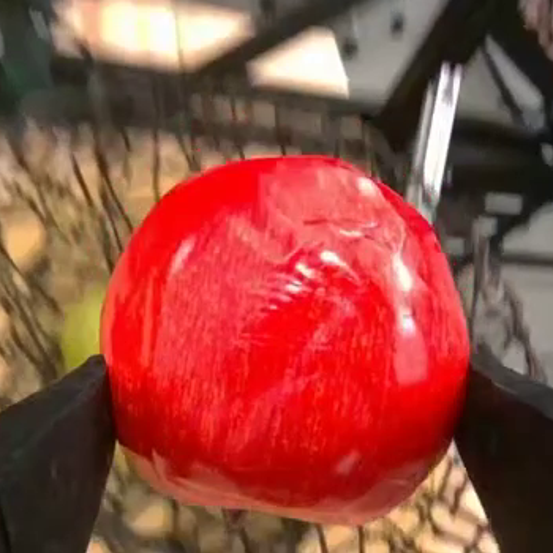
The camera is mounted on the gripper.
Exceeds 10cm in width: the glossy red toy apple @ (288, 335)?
no
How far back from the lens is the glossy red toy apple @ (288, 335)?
approximately 8.8cm
